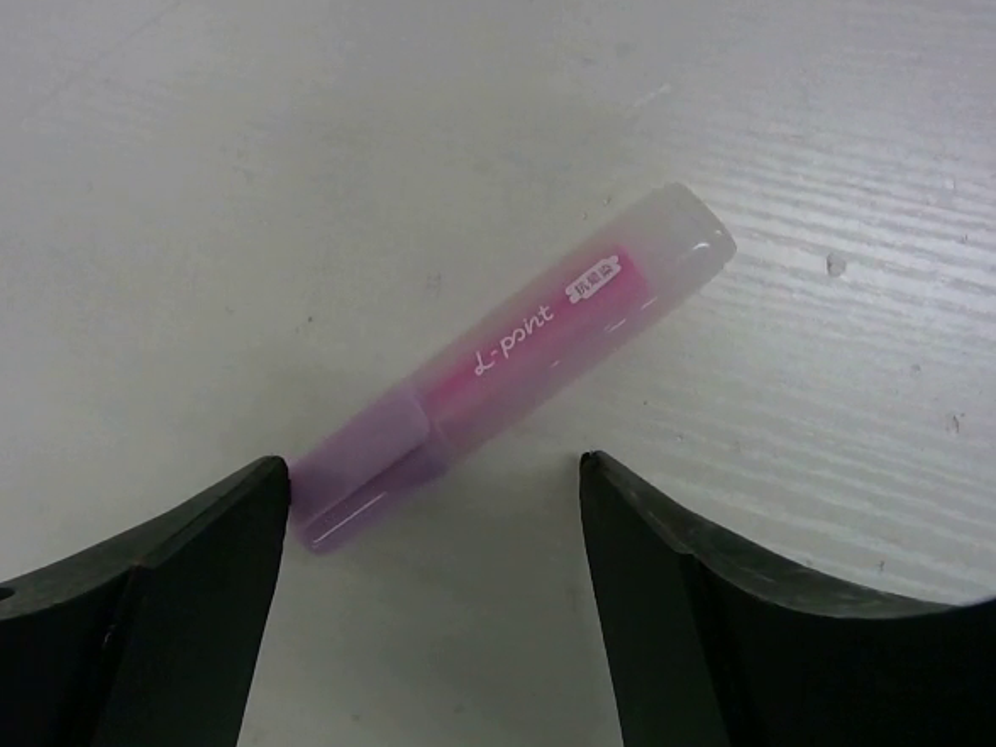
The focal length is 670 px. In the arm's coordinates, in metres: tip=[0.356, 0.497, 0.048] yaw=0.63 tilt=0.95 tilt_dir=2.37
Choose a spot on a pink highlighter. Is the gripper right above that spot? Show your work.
Pink highlighter: at (666, 246)
Going straight down, the gripper lands at: (443, 466)
Offset right in the image: about 0.052 m
Offset up in the image: about 0.049 m
Image right, in the arm's axes = (cos(yaw), sin(yaw)) = (cos(0.63), sin(0.63)) = (0.808, 0.589)
Image up, in the arm's axes = (-sin(yaw), cos(yaw)) = (-0.589, 0.808)
Move = offset right * image right + offset up * image up = 0.052 * (0.808, 0.589) + 0.049 * (-0.589, 0.808) = (0.013, 0.070) m
Goal = tip + move = (0.356, 0.497) + (0.013, 0.070) = (0.369, 0.567) m
Distance to move = sqrt(0.013^2 + 0.070^2) = 0.071 m
Lined up (within 0.02 m)? 0.071 >= 0.02, so no
